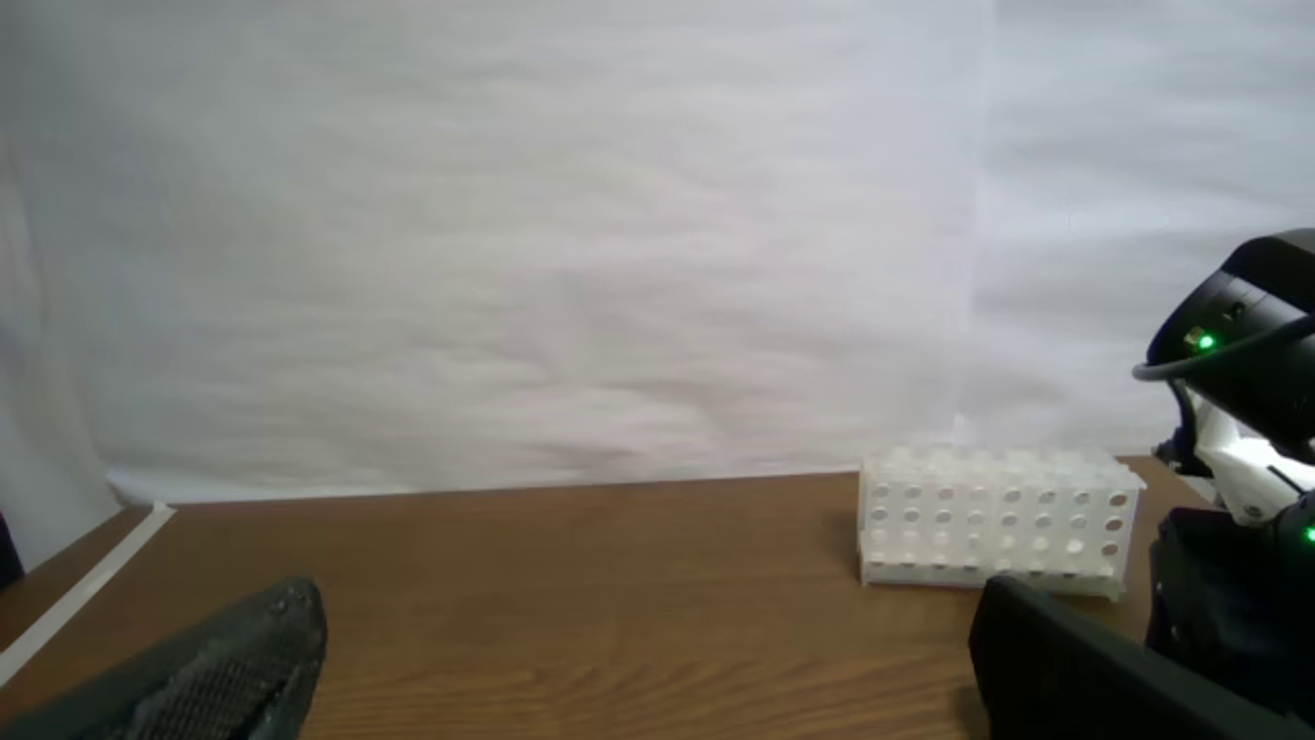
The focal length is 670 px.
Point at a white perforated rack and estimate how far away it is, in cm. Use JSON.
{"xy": [974, 514], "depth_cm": 48.6}
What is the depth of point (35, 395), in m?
0.696
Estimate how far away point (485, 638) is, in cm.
47.5
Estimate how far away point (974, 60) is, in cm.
57.0
